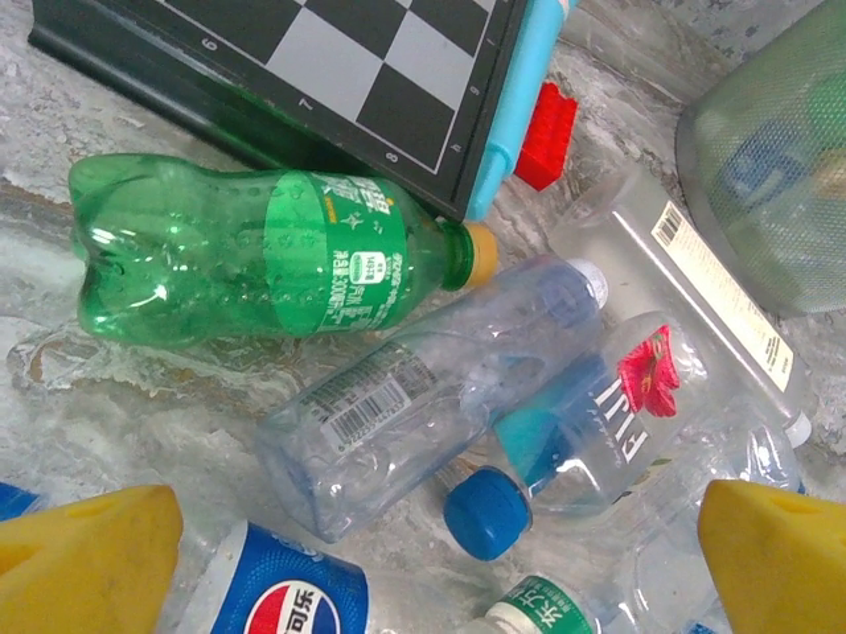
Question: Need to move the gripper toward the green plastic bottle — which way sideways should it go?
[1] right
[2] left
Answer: 2

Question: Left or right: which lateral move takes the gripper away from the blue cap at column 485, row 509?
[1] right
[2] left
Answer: 2

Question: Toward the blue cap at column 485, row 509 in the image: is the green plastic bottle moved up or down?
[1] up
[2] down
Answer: 2

